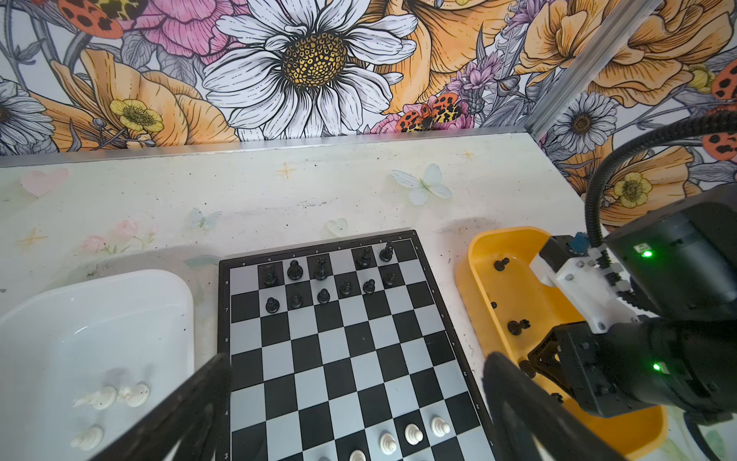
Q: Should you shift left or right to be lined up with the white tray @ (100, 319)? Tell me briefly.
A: Left, no doubt.
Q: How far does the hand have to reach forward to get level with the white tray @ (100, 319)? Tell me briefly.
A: Roughly 15.2 cm.
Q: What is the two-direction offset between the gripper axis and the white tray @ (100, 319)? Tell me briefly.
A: You'd move 28.3 cm left and 13.0 cm down.
